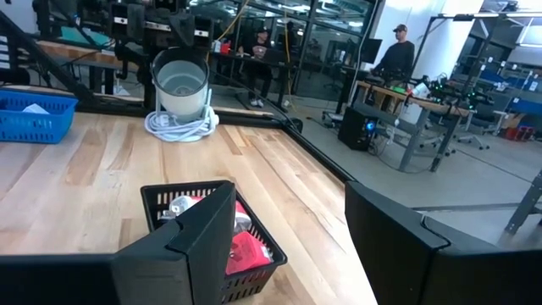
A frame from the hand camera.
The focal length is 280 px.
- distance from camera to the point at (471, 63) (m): 3.44
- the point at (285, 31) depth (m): 3.76
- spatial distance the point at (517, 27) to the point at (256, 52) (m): 3.90
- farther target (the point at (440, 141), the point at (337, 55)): point at (337, 55)
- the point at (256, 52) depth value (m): 3.66
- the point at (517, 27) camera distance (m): 4.05
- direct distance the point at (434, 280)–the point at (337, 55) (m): 4.51
